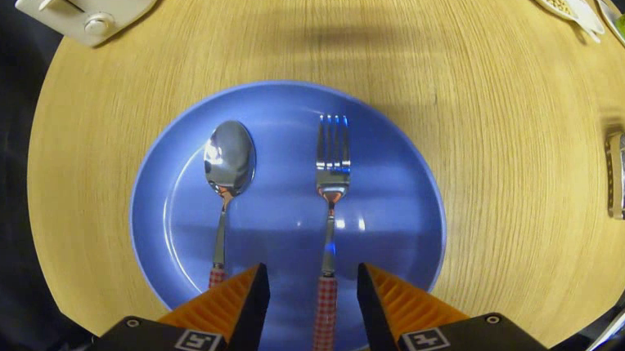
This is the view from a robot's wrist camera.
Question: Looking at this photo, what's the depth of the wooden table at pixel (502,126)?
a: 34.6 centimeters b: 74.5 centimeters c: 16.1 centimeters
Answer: c

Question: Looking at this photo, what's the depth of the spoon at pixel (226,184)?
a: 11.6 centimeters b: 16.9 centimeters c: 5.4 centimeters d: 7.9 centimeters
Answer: b

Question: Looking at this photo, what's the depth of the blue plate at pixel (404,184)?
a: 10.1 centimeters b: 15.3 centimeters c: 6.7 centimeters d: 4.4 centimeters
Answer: b

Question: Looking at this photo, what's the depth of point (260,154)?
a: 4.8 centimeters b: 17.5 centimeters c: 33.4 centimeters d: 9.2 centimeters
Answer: b

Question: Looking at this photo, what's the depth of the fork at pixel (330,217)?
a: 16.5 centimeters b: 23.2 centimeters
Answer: a

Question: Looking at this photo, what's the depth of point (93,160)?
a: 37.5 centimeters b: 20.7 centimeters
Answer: b

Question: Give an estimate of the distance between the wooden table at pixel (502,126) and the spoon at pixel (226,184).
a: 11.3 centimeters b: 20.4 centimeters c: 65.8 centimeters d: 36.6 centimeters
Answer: b

